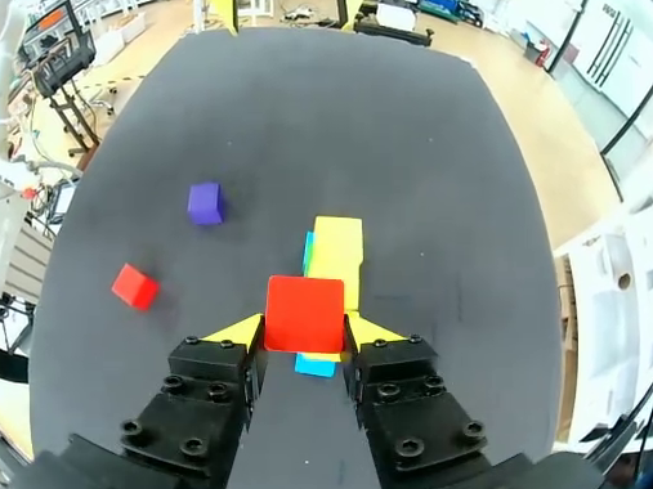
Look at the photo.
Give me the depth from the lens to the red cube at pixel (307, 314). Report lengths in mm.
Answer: Around 100 mm.
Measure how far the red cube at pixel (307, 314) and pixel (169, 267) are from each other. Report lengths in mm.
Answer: roughly 204 mm
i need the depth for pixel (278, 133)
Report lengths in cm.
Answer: 31.5 cm or so.
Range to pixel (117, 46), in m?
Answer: Around 1.593 m.
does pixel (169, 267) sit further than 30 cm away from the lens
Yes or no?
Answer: No.
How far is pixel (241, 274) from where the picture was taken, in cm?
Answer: 24.6 cm, roughly.
